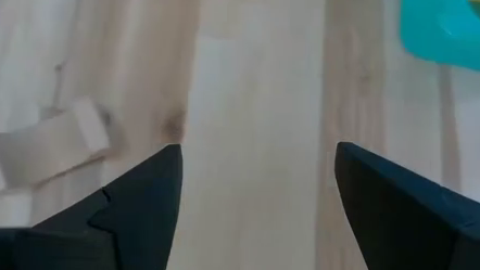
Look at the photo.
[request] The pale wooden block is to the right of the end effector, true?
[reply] No
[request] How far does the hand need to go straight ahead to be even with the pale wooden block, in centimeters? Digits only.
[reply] 8.0
